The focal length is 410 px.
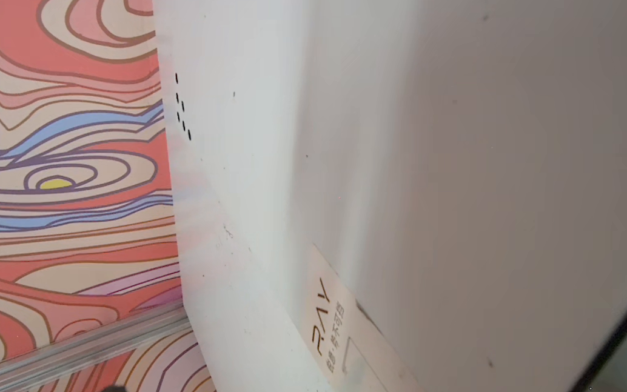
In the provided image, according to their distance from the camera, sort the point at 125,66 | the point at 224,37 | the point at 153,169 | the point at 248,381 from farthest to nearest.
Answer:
the point at 153,169 → the point at 125,66 → the point at 248,381 → the point at 224,37

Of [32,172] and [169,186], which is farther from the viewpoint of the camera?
[169,186]

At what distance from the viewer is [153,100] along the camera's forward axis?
0.51 meters

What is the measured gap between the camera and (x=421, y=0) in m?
0.10

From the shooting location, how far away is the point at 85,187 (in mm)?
530

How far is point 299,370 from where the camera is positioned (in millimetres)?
268

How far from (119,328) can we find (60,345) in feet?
0.27

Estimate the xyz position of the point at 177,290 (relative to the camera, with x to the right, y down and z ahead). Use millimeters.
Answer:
(-228, 148, 699)

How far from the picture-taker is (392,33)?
10.8 cm

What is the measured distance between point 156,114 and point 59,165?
0.13 meters

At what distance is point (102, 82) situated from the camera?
472 millimetres

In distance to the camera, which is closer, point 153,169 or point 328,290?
point 328,290

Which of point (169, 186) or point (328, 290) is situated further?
point (169, 186)

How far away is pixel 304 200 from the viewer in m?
0.18

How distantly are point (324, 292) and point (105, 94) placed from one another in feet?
1.36

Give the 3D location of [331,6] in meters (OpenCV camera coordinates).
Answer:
(0.006, -0.058, 0.130)

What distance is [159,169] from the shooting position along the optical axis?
564mm

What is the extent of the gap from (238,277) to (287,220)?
6.16 inches

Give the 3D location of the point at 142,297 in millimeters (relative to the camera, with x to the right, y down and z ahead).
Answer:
(-276, 152, 671)

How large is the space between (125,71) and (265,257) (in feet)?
1.11

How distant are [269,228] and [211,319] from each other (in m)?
0.29

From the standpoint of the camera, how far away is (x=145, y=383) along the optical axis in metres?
0.63

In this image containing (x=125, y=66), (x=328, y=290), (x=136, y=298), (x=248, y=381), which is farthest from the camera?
(x=136, y=298)
